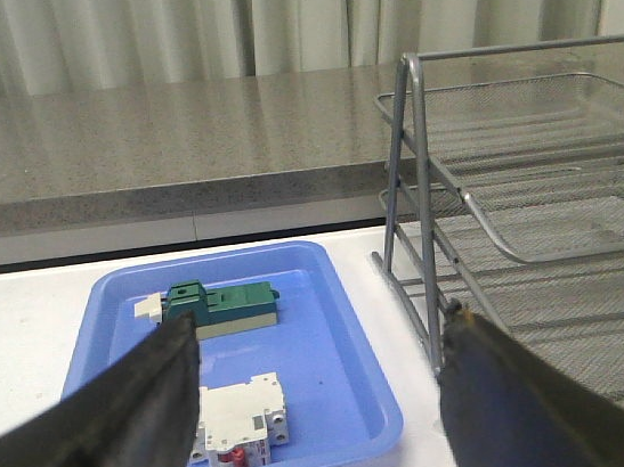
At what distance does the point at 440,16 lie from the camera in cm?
125.3

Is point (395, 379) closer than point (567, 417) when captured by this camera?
No

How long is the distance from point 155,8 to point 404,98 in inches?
33.12

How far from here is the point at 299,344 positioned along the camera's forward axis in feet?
1.81

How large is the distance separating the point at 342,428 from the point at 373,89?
2.475ft

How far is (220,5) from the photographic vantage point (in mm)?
1155

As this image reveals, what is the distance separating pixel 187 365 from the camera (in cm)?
10.5

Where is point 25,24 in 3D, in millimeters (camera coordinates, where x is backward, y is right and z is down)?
(-1133, -576, -422)

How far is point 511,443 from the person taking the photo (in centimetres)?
8.8

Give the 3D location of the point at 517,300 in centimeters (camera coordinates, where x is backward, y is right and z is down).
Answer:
(-56.6, 20.7, 6.7)

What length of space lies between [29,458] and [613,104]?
66.9cm

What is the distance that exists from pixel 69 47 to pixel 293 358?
966 mm

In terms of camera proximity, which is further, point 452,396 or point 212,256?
point 212,256

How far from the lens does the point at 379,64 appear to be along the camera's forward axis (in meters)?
1.26

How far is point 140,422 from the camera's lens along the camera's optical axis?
86 millimetres

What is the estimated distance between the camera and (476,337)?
100 mm

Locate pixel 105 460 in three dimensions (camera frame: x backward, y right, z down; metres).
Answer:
(-0.075, -0.027, 0.030)

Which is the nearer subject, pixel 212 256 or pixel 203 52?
pixel 212 256

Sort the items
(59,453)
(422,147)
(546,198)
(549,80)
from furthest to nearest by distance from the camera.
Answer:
(549,80) > (546,198) > (422,147) > (59,453)

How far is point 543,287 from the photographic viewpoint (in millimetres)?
581

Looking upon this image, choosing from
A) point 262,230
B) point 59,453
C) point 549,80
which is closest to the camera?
point 59,453

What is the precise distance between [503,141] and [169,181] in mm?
404

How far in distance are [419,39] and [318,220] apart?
733mm
